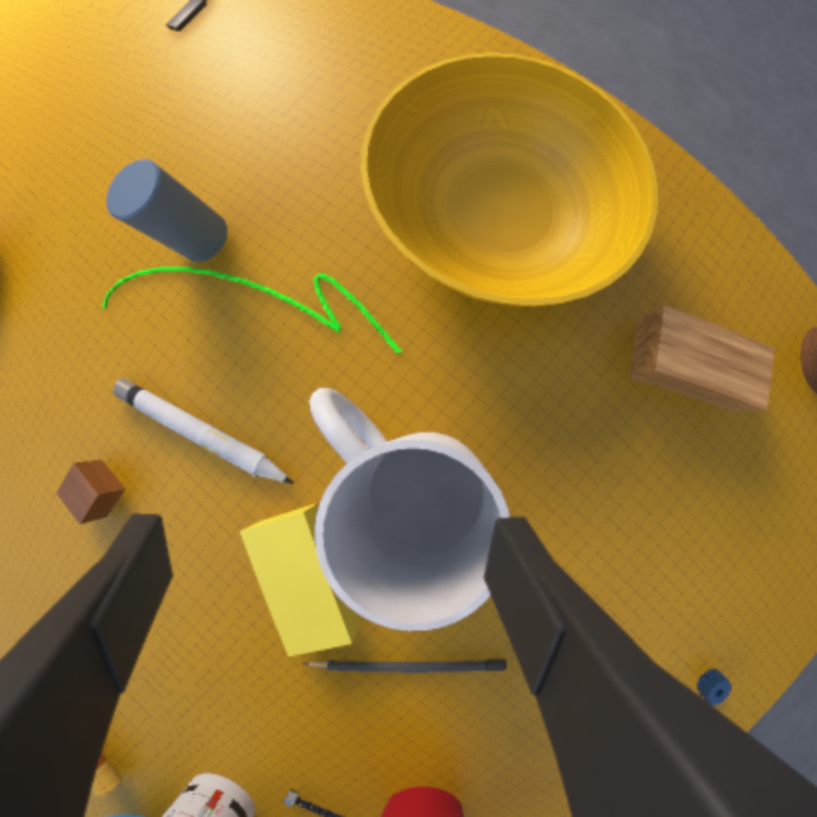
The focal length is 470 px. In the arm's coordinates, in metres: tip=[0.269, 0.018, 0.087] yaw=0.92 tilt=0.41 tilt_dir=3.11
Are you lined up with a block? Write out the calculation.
Block: pixel (298, 583)
Going straight down, the gripper lands at: (401, 473)
Error right in the image ≈ -0.052 m
Error up in the image ≈ -0.060 m
Image right, in the arm's axes = (cos(yaw), sin(yaw)) = (cos(0.92), sin(0.92)) = (0.606, 0.796)
Image up, in the arm's axes = (-sin(yaw), cos(yaw)) = (-0.796, 0.606)
Move = error right × image right + error up × image up = -0.052 × (0.606, 0.796) + (-0.060) × (-0.796, 0.606) = (0.016, -0.078) m
Goal = tip + move = (0.269, 0.018) + (0.016, -0.078) = (0.285, -0.060) m
Distance to move = √(0.016² + (-0.078)²) = 0.080 m
Lined up (within 0.02 m)? 0.080 ≥ 0.02, so no
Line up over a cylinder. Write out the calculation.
Cylinder: pixel (165, 211)
Going straight down, the gripper lands at: (401, 473)
Error right in the image ≈ -0.117 m
Error up in the image ≈ 0.140 m
Image right, in the arm's axes = (cos(yaw), sin(yaw)) = (cos(0.92), sin(0.92)) = (0.606, 0.796)
Image up, in the arm's axes = (-sin(yaw), cos(yaw)) = (-0.796, 0.606)
Move = error right × image right + error up × image up = -0.117 × (0.606, 0.796) + 0.140 × (-0.796, 0.606) = (-0.182, -0.008) m
Goal = tip + move = (0.269, 0.018) + (-0.182, -0.008) = (0.087, 0.010) m
Distance to move = √((-0.182)² + (-0.008)²) = 0.182 m
Lined up already (within 0.02 m)? 0.182 ≥ 0.02, so no
